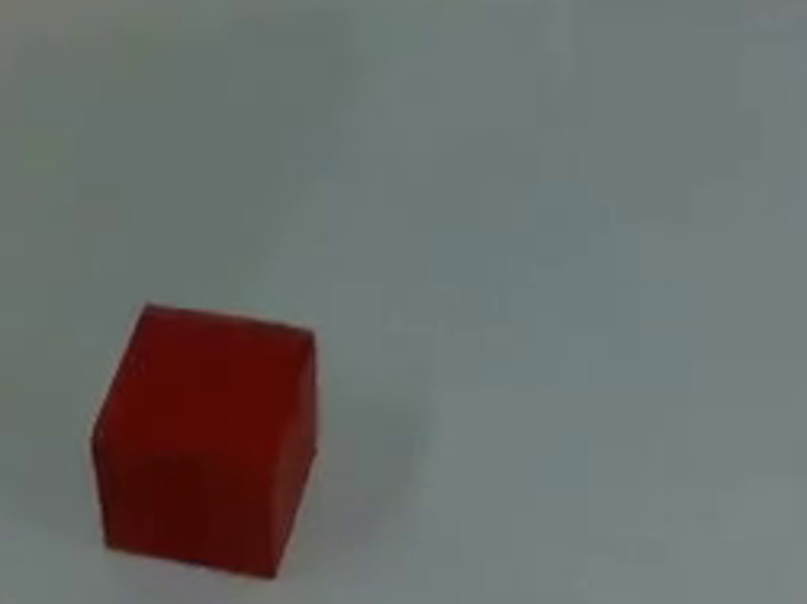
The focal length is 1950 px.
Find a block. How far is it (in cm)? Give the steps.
Location: (204, 441)
Edges: (181, 560), (228, 317)
Size in pixels = sqrt((228 - 181)^2 + (560 - 317)^2) = 248 px
Actual size ≈ 6.8 cm
Depth = focal length * actual size / size in pixels = 1950 * 6.8 / 248 = 53.5 cm
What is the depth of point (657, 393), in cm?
57.5
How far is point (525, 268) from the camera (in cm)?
61.1
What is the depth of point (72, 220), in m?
0.636
